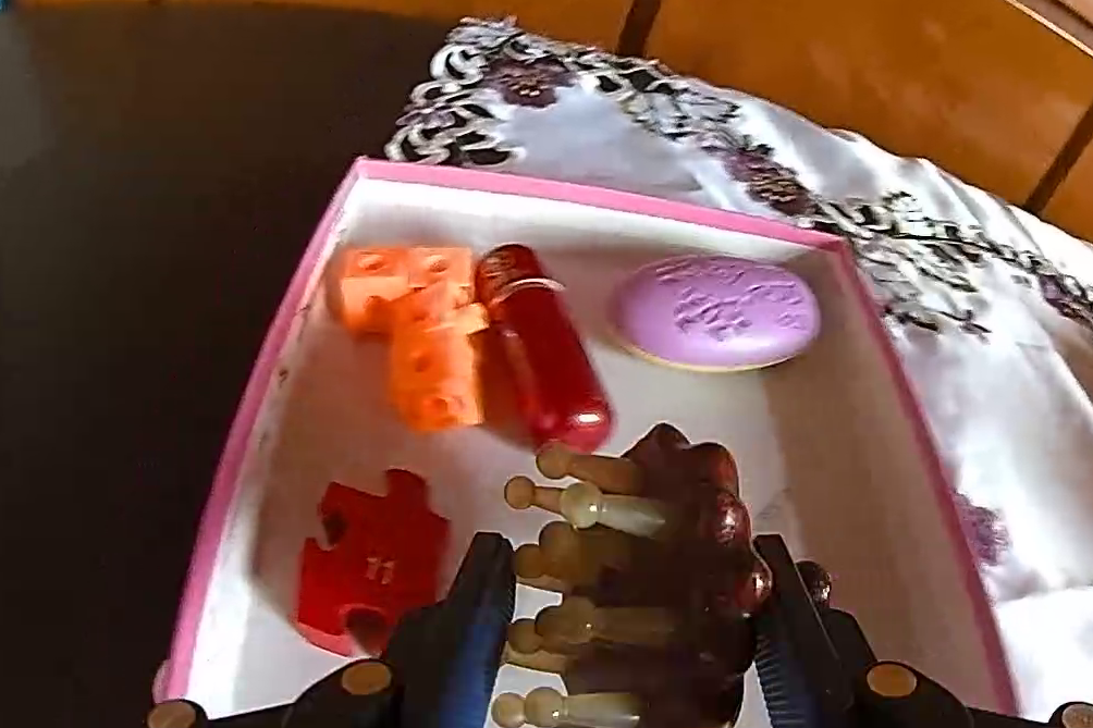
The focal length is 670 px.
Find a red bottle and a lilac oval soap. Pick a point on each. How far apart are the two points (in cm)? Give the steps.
Red bottle: pixel (544, 361), depth ≈ 18.2 cm
Lilac oval soap: pixel (715, 312), depth ≈ 20.5 cm
Gap in the image plane ≈ 5.2 cm
Depth gap = 20.5 − 18.2 = 2.3 cm
Distance = √(gap in the image plane² + depth gap²) = √(5.2² + 2.3²) = 5.7 cm
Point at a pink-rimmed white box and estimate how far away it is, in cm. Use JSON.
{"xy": [915, 421], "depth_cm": 19.7}
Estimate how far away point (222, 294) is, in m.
0.197
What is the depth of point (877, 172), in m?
0.384
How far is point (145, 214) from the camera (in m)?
0.211
